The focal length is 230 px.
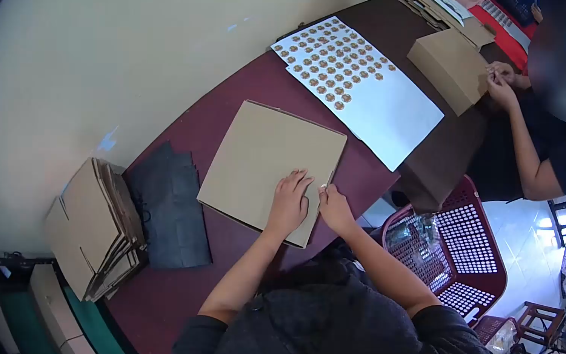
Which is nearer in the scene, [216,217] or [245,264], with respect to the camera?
[245,264]

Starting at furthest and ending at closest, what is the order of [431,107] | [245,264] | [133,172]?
[133,172], [431,107], [245,264]

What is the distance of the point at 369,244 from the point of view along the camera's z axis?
16.77 inches

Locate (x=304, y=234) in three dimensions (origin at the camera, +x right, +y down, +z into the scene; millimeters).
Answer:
(49, 137, 542)

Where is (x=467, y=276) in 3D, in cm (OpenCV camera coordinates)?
(80.7, 46.4, 71.7)

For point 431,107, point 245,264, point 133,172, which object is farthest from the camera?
point 133,172

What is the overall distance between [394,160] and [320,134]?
295mm

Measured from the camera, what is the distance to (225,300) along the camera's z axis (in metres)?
0.356

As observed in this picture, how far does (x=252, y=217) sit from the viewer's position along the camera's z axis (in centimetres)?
56.5

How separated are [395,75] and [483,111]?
37.1 cm

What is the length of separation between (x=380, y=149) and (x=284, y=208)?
0.330 m

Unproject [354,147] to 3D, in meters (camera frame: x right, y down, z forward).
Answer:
(0.221, -0.091, 0.689)

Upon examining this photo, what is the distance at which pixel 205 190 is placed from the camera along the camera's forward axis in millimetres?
582

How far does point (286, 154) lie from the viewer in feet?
2.598

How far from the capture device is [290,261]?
2.006 feet

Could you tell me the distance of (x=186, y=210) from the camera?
65.1 cm

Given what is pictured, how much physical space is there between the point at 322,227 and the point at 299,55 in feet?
1.875

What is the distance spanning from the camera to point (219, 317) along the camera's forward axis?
1.029ft

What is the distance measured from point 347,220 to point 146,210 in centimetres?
60.9

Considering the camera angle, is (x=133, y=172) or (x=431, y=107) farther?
(x=133, y=172)

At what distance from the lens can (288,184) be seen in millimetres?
539

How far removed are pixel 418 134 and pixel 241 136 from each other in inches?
22.19
